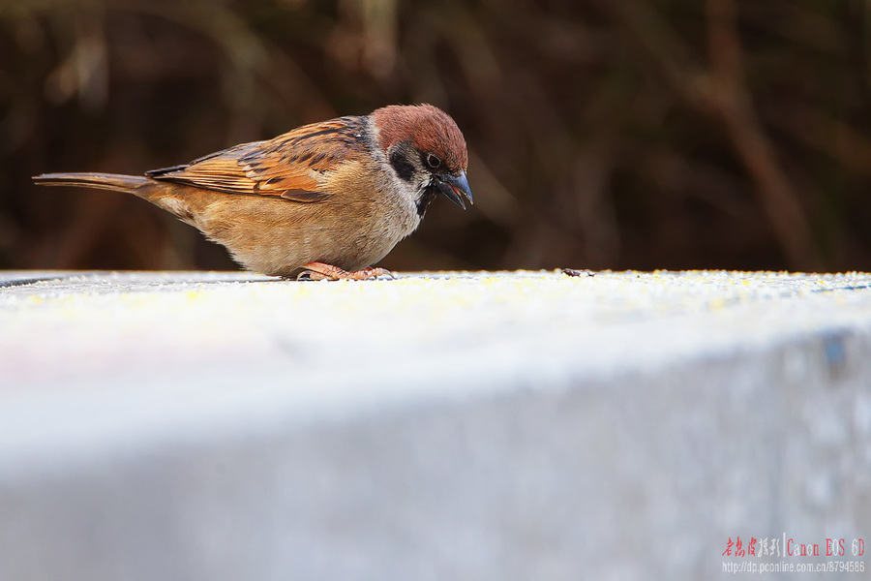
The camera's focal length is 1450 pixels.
How long is the small bird in actual size? A rough figure will do. Tell me briefly. Answer: I'd put the small bird at 13 centimetres.
What's the camera's distance to the small bird? A rough figure will do. Tell me briefly. Answer: I'd say 42 centimetres.
